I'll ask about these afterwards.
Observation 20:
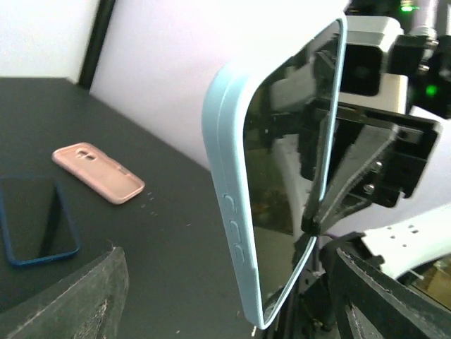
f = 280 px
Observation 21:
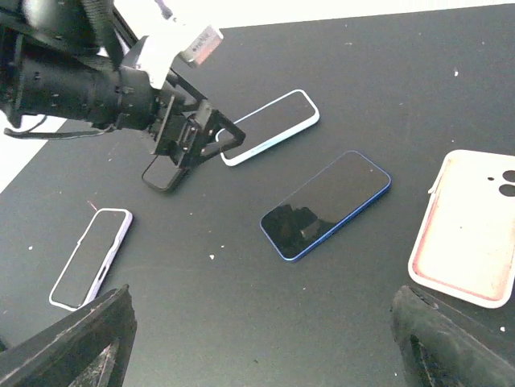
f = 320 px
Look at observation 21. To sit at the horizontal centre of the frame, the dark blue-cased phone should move left.
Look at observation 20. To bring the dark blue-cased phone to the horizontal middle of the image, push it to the right.
